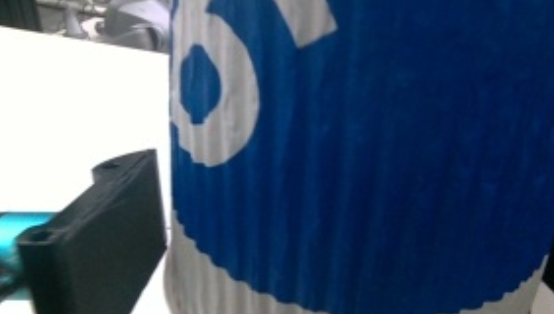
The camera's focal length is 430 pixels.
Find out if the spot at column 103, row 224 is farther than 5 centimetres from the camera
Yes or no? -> yes
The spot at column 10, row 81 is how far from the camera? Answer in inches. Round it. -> 16 inches
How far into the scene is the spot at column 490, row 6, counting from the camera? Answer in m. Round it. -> 0.05 metres
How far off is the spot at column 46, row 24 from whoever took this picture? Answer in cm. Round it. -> 216 centimetres
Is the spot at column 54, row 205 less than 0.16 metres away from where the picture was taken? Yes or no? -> no
